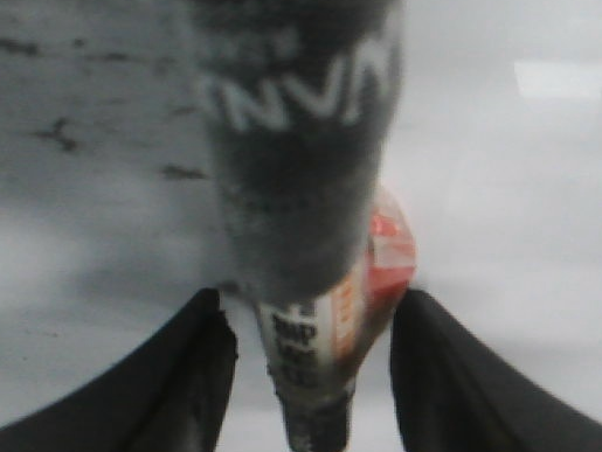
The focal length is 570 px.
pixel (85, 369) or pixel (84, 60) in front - pixel (84, 60)
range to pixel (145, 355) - 9 centimeters
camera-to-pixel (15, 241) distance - 11 centimeters
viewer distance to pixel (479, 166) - 9 centimeters
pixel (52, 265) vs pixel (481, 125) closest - pixel (481, 125)
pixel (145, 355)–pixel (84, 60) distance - 5 centimeters
